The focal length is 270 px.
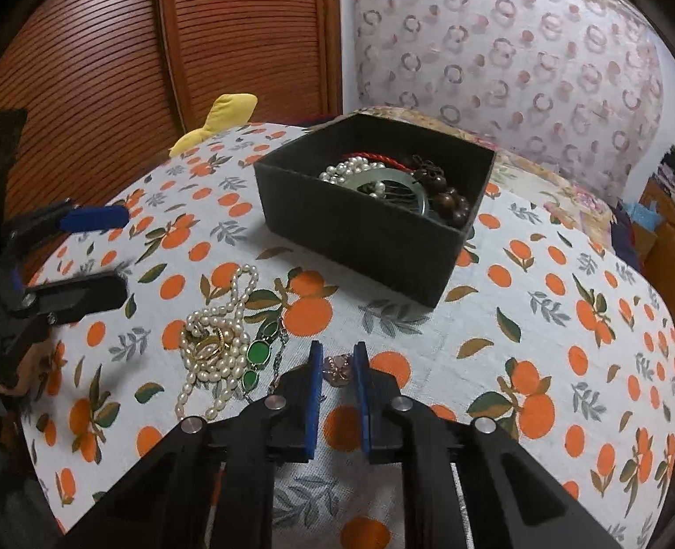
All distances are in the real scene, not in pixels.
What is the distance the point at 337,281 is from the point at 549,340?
14.1 centimetres

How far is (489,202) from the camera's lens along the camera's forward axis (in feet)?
0.72

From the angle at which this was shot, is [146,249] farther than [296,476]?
Yes

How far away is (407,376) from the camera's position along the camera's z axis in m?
0.12

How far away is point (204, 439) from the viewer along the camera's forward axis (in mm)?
60

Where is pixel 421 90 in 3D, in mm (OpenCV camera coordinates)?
(612, -1362, 1596)

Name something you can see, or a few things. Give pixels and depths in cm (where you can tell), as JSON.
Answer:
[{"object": "black box", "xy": [375, 234], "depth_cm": 13.3}, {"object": "small pink charm", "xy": [337, 368], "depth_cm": 12.5}, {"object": "yellow plush toy", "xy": [216, 119], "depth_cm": 47.0}, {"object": "pearl necklace", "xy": [216, 344]}, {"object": "green-stone chain", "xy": [258, 359]}, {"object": "wooden slatted wall", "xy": [119, 75]}]

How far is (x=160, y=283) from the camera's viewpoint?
16.5 centimetres

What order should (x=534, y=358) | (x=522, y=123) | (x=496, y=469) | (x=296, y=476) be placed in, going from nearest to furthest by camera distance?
(x=496, y=469) → (x=296, y=476) → (x=534, y=358) → (x=522, y=123)

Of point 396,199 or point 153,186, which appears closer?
point 396,199

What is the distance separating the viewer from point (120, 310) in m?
0.15

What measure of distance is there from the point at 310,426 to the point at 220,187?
0.803ft

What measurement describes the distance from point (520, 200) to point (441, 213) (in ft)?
0.49

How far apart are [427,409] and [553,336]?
12.3cm

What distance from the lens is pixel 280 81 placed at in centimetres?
86.3

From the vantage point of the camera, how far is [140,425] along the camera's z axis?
10.0 cm

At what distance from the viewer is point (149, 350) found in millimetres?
131

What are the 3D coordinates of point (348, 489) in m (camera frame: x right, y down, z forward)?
(0.005, 0.091, 0.088)
